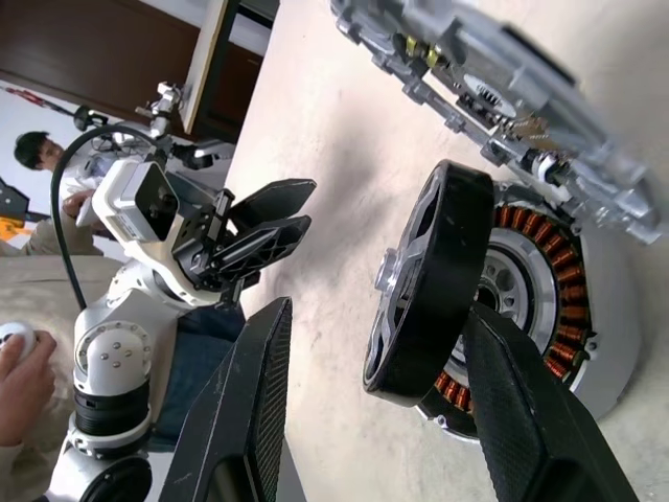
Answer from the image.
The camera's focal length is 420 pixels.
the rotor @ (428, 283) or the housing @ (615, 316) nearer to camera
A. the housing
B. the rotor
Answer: B
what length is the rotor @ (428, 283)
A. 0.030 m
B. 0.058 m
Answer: B
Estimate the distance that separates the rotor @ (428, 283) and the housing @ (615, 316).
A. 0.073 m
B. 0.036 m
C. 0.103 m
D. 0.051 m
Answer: A
